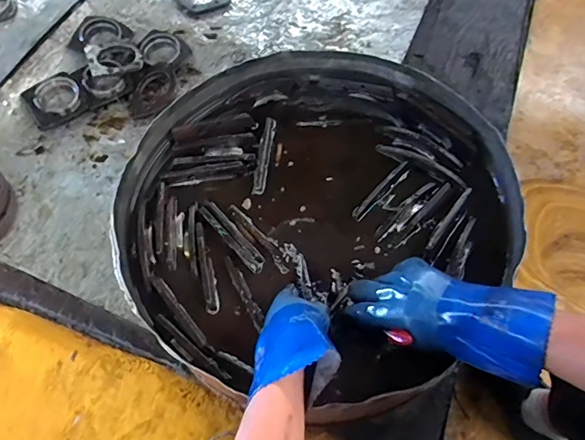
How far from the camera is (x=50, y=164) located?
1.219m

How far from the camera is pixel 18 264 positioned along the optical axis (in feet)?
3.456

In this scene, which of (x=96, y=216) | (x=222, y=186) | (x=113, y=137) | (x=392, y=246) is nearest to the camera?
(x=392, y=246)

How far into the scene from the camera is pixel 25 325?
101.7 centimetres

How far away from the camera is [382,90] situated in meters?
0.826

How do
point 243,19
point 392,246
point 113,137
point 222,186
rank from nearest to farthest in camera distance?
point 392,246, point 222,186, point 113,137, point 243,19

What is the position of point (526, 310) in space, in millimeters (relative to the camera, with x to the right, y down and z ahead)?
(248, 96, 485)

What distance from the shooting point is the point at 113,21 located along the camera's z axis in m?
1.464

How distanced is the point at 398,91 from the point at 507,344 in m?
0.489

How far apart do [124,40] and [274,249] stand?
3.515 ft

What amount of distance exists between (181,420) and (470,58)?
1.274m

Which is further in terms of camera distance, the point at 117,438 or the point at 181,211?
the point at 117,438

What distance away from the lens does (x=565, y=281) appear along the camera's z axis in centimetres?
99.8

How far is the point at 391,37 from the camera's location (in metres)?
1.487

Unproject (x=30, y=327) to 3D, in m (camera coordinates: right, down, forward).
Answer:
(-0.578, 0.238, 1.014)

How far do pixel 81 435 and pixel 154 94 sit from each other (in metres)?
0.898

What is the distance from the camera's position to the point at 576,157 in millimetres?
1175

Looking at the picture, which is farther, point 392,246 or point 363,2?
point 363,2

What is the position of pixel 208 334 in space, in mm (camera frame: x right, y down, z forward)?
(-113, 155, 619)

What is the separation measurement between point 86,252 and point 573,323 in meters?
0.997

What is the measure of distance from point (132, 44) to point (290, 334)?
124.7 centimetres

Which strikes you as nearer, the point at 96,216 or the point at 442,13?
the point at 96,216

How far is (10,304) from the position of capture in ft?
3.384
